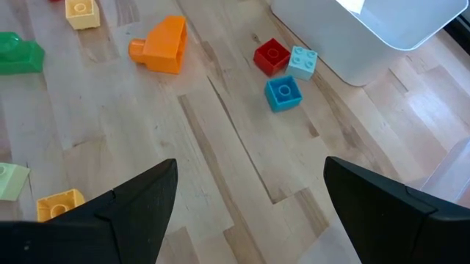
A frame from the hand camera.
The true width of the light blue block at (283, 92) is 0.037 m.
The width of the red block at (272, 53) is 0.037 m.
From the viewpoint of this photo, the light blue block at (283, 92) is 0.276 m away.
